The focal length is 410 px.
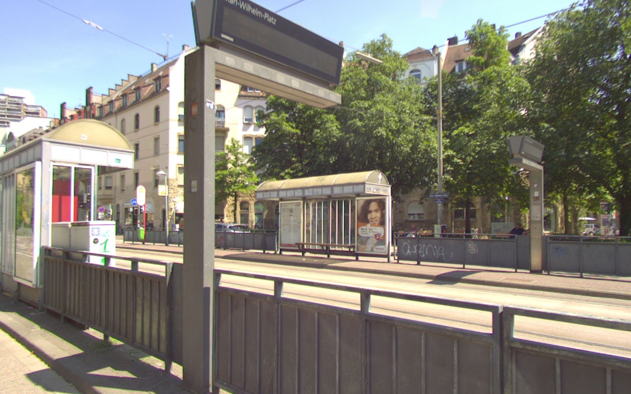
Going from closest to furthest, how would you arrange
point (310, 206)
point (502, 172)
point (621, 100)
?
point (310, 206), point (621, 100), point (502, 172)

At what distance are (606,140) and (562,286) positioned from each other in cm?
1531

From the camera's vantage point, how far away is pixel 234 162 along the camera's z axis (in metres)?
45.8

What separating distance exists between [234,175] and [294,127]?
13613 millimetres

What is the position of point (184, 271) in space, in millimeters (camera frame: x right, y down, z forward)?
(-4057, 2232, 12772)

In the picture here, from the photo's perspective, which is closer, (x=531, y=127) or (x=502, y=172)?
(x=531, y=127)

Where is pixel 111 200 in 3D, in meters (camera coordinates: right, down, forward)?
(-26.09, 0.42, 53.15)

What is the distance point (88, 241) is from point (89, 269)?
1.41 ft

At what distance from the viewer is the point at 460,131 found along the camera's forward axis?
2398cm

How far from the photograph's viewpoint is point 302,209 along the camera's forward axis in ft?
52.5

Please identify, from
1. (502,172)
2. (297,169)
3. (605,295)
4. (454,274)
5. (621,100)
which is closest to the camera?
(605,295)

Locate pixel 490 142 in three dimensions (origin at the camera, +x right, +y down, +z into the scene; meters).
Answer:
(8.66, -2.61, 20.50)

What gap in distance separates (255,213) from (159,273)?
33.9 meters

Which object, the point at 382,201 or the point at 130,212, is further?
the point at 130,212

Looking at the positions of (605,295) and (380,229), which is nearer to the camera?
(605,295)

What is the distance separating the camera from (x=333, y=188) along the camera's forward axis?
43.5 ft

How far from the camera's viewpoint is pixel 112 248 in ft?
17.3

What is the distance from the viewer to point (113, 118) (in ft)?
177

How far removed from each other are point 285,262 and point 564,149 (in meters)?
12.1

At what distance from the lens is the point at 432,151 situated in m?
23.7

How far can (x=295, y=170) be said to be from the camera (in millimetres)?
28841

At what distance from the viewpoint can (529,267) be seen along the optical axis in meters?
10.5

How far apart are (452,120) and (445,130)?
182 cm
